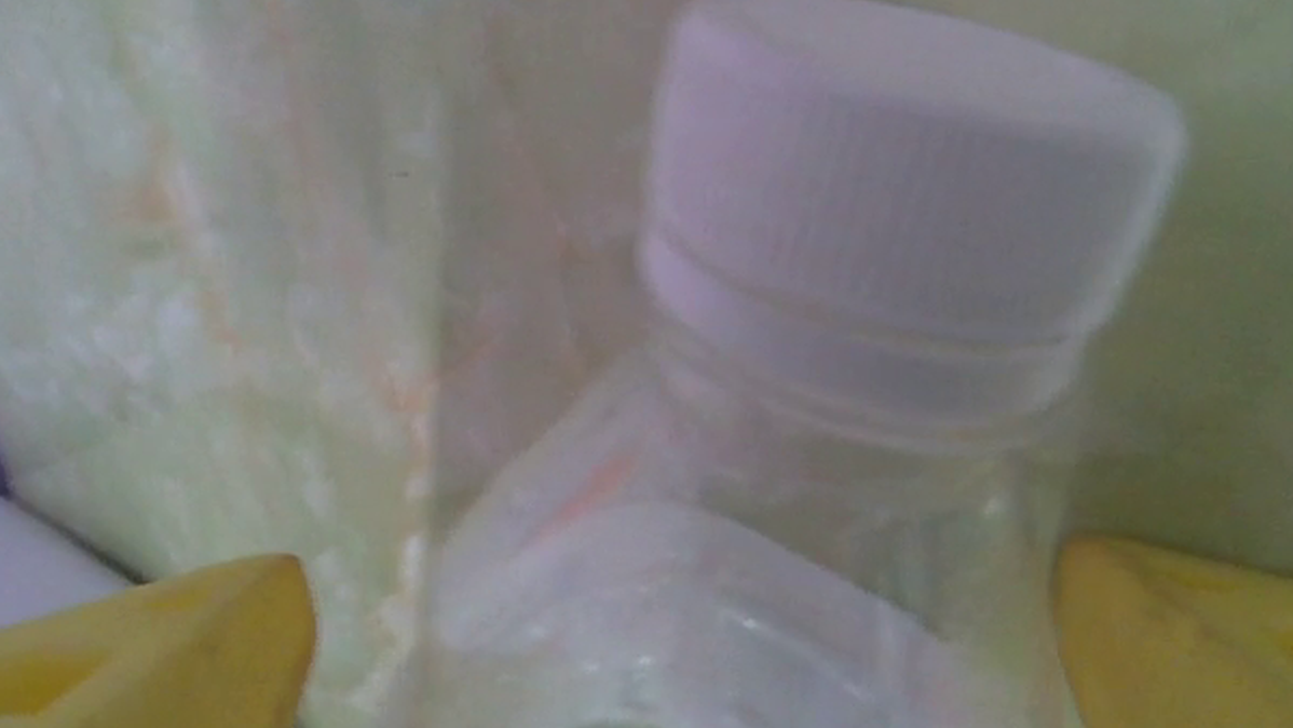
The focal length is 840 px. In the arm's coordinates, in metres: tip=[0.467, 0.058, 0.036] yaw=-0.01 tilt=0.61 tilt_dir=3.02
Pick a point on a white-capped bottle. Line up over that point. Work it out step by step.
White-capped bottle: at (769, 560)
Going straight down, the gripper lands at: (755, 509)
Gap right in the picture ≈ 0.002 m
Gap up in the picture ≈ -0.007 m
Picture right, in the arm's axes = (cos(yaw), sin(yaw)) = (cos(-0.01), sin(-0.01)) = (1.000, -0.010)
Picture up, in the arm's axes = (-sin(yaw), cos(yaw)) = (0.010, 1.000)
Move = gap right × picture right + gap up × picture up = 0.002 × (1.000, -0.010) + (-0.007) × (0.010, 1.000) = (0.002, -0.007) m
New position = tip + move = (0.467, 0.058) + (0.002, -0.007) = (0.469, 0.051) m
Distance to move = √(0.002² + (-0.007)²) = 0.007 m
Already lined up (within 0.02 m)? 0.007 < 0.02, so yes
